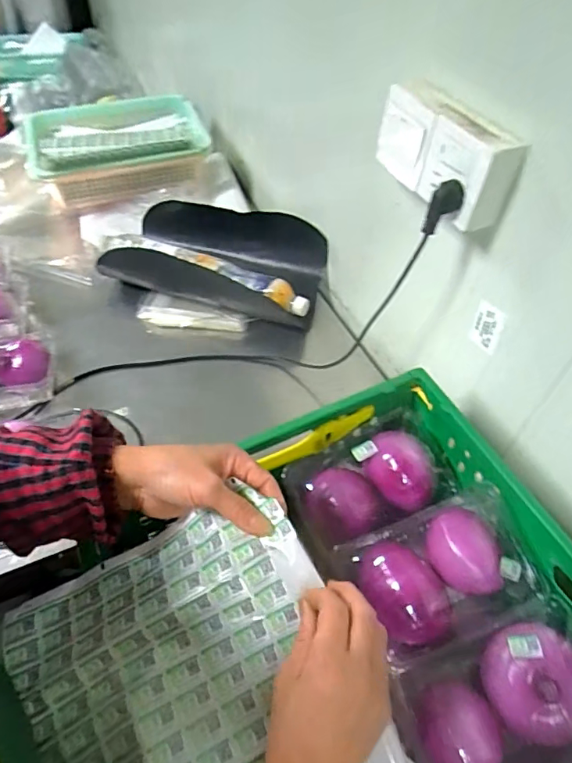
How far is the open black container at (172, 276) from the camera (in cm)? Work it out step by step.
Edges: (97, 259), (312, 319)
Physical size ~ 39.6 cm
Apparent size = sqrt((312 - 97)**2 + (319 - 259)**2) = 223 px
Focal length ~ 500 px
Distance from the camera = focal length * physical size / apparent size = 500 * 39.6 / 223 = 88.8 cm
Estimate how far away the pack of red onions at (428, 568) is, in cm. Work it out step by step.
Edges: (339, 576), (501, 505)
Physical size ~ 17.0 cm
Apparent size = sqrt((501 - 339)**2 + (576 - 505)**2) = 177 px
Distance from the camera = focal length * physical size / apparent size = 500 * 17.0 / 177 = 48.0 cm
